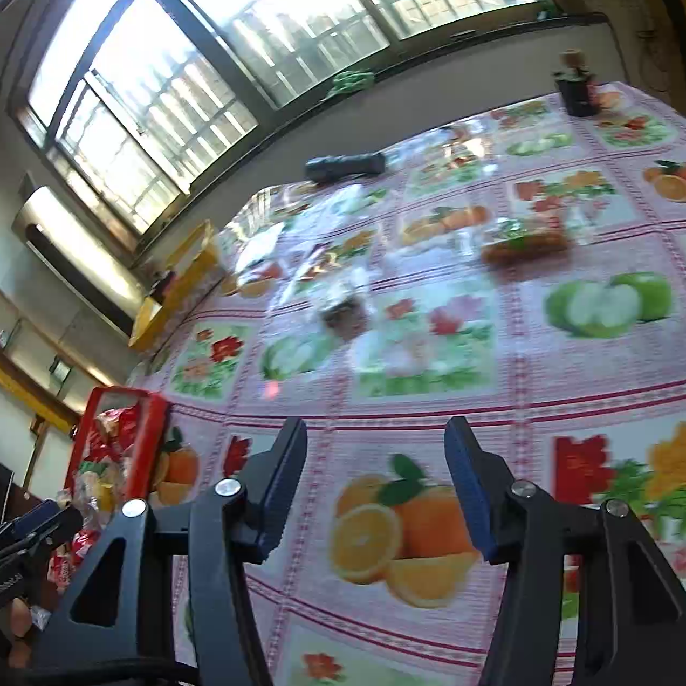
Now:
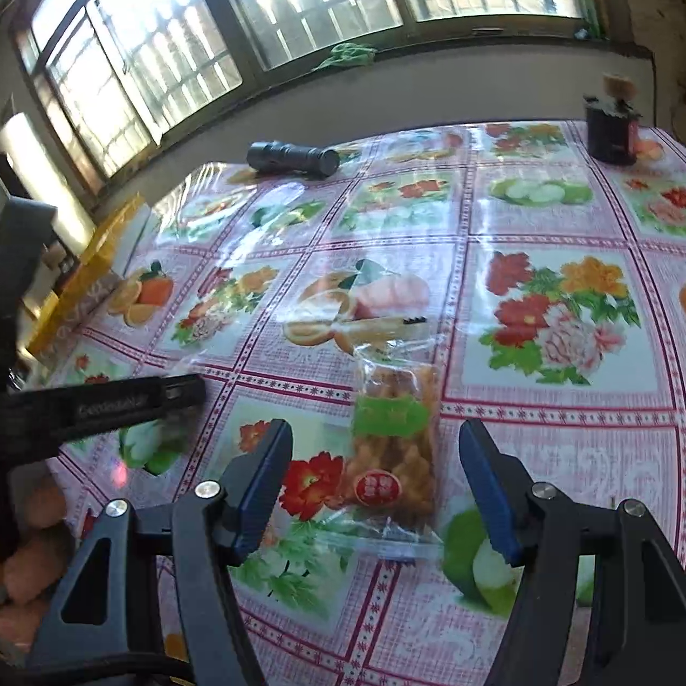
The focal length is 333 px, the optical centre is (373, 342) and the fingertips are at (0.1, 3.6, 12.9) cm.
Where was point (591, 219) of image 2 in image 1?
[576, 151]
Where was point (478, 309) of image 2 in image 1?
[520, 209]
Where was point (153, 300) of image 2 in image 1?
[267, 275]
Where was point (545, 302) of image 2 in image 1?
[558, 197]
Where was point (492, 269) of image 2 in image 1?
[521, 190]
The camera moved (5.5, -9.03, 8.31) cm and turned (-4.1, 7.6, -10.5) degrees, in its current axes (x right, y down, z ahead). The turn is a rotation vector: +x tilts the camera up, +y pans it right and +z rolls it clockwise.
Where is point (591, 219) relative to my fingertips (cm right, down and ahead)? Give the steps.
In image 1: (576, 151)
Lens distortion: too large to triangulate
Depth ≈ 18.6 cm
Right of the camera ≈ 15.3 cm
Down from the camera ≈ -8.7 cm
From the fingertips = (right, down, depth) - fingertips = (15.3, -8.7, 18.6) - (0.1, 3.6, 12.9) = (15.2, -12.3, 5.7) cm
If I closed now, would that point be between the fingertips? no
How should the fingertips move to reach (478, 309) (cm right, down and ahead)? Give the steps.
In image 1: (520, 209)
Lens distortion: too large to triangulate
Depth ≈ 17.0 cm
Right of the camera ≈ 5.6 cm
Down from the camera ≈ -1.7 cm
From the fingertips = (right, down, depth) - fingertips = (5.6, -1.7, 17.0) - (0.1, 3.6, 12.9) = (5.5, -5.3, 4.1) cm
If I closed now, would that point be between the fingertips? no
